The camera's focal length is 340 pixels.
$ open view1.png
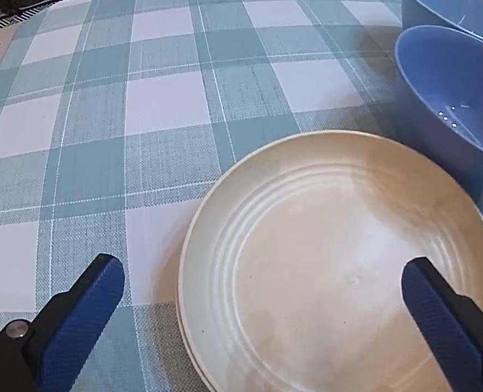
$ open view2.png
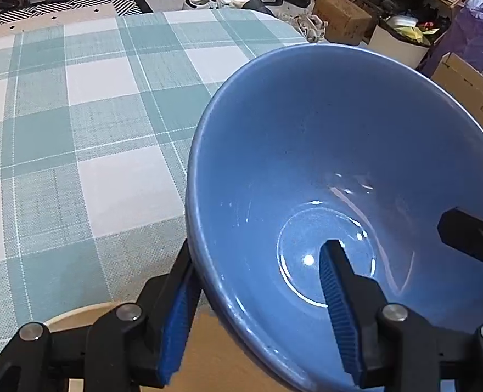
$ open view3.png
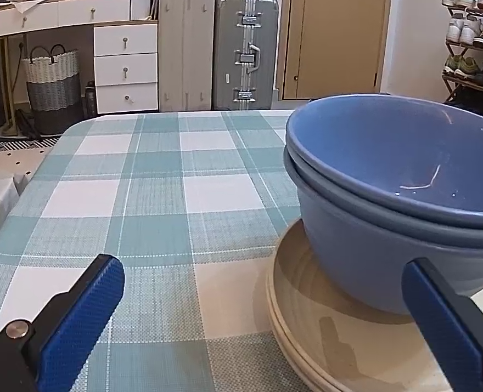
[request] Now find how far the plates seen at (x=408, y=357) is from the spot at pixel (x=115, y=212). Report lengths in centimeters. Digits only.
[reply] 27.1
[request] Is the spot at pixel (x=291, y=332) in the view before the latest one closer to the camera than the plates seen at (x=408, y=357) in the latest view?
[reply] yes
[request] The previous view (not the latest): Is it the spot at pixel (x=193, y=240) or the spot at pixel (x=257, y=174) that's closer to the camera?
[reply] spot at pixel (x=193, y=240)
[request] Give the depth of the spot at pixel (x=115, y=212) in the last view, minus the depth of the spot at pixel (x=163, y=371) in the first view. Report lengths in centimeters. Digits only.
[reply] 12.8
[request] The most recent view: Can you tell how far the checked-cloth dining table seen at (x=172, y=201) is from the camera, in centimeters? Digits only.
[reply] 33.4
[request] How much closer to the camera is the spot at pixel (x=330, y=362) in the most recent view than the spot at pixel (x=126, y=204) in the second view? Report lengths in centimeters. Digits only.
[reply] 8.7
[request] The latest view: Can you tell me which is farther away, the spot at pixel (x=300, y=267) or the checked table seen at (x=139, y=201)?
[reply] checked table seen at (x=139, y=201)
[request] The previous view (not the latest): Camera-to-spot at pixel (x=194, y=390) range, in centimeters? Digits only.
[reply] 17.3
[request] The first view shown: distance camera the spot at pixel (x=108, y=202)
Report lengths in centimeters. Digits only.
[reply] 24.1
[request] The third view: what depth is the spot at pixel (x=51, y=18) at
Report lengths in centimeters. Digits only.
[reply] 134.8
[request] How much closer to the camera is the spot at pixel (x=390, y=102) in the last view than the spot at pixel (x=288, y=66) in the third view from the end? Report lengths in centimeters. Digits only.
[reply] 10.0
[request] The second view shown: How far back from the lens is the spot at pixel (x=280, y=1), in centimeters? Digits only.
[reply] 153.8
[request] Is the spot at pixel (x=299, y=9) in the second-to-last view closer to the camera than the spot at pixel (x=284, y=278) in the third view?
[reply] no
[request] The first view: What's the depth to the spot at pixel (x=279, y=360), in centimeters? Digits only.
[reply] 17.9
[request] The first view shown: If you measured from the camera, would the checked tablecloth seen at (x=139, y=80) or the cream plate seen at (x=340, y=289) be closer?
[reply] cream plate
